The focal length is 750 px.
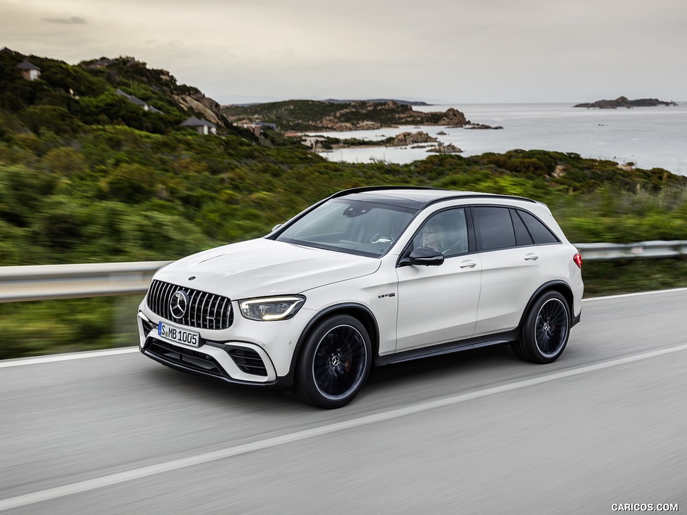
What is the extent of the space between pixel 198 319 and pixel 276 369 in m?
0.69

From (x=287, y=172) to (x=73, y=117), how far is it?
20.6 m

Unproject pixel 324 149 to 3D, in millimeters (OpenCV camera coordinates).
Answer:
(-1276, -7228, 50000)

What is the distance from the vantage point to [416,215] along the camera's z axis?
21.2 ft

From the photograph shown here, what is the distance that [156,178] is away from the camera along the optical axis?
16844mm

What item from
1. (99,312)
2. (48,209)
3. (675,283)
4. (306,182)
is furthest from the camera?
(306,182)

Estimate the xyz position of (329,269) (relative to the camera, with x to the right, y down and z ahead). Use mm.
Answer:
(-109, 94, 5672)

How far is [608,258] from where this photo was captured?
12.4 metres

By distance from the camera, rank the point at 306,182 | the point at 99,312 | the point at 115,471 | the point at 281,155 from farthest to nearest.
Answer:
the point at 281,155 > the point at 306,182 > the point at 99,312 > the point at 115,471

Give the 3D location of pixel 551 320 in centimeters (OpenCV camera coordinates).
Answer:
(207, 63, 746)

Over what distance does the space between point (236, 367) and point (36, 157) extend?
13.9 m

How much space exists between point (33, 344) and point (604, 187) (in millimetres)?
14628

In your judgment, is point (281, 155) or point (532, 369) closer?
point (532, 369)

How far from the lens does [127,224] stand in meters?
10.8

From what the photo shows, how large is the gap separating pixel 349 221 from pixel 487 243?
51.4 inches

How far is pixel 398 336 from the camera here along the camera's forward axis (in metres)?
6.02

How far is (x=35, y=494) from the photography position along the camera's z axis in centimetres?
398

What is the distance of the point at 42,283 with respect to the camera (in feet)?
23.7

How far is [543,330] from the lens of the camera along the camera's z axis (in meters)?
7.34

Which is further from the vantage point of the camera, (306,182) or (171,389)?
(306,182)

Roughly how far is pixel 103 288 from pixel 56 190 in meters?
4.93

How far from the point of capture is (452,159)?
1468 inches

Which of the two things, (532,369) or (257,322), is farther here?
(532,369)
